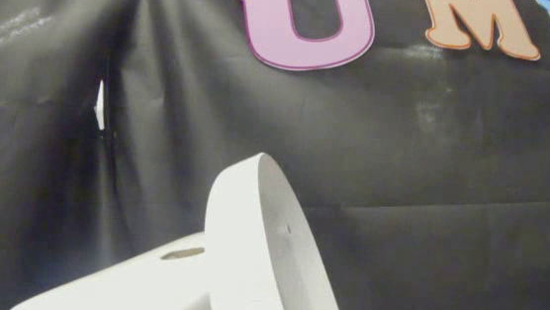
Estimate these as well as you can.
Q1. What's the camera's distance to the spot at pixel [135, 134] in cm?
A1. ~65.0 centimeters.

Q2. What distance is the spot at pixel [410, 156] from the camera at in cm?
A2. ~62.9 centimeters.

Q3. Camera-to-spot at pixel [513, 34] range in cm?
A3. ~59.5 centimeters.

Q4. Measure how far the spot at pixel [135, 134] and the spot at pixel [89, 138] are from each other. Use cm.
A4. ~10.0 centimeters.

Q5. For this image, determine the depth of the spot at pixel [391, 276]. Use cm.
A5. ~60.7 centimeters.

Q6. Let me know the depth of the spot at pixel [298, 59]. Use cm.
A6. ~68.9 centimeters.

Q7. Distance of the spot at pixel [391, 276] relative to the spot at pixel [298, 59] in cm?
A7. ~57.0 centimeters.

Q8. The spot at pixel [100, 162] is how far from the spot at pixel [513, 34] in cm?
A8. ~102.7 centimeters.

